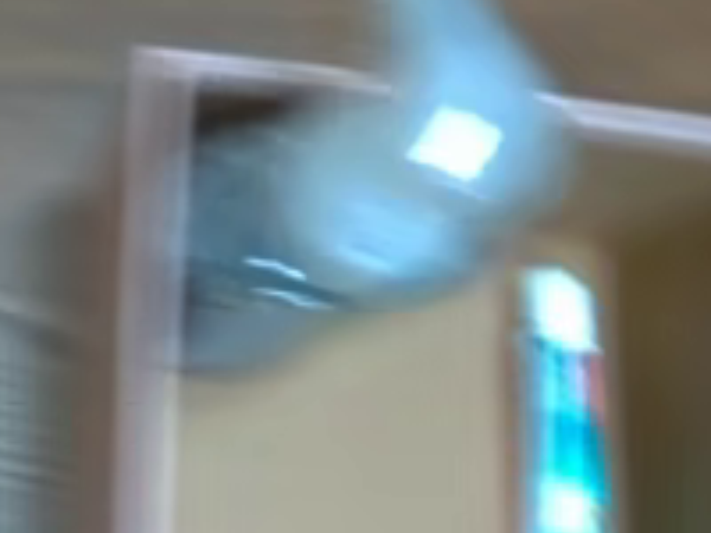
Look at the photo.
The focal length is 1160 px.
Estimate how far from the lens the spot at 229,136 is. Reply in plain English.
Measured from the camera, the spot at 229,136 is 285 millimeters away.
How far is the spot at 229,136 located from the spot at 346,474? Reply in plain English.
The 3D distance between the spot at 229,136 and the spot at 346,474 comes to 127 millimeters.
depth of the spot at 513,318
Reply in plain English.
In this image, the depth of the spot at 513,318 is roughly 398 millimeters.
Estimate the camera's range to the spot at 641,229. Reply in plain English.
The distance between the lens and the spot at 641,229 is 386 millimeters.
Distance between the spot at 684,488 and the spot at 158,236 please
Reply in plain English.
distance from the spot at 684,488 to the spot at 158,236 is roughly 195 millimeters
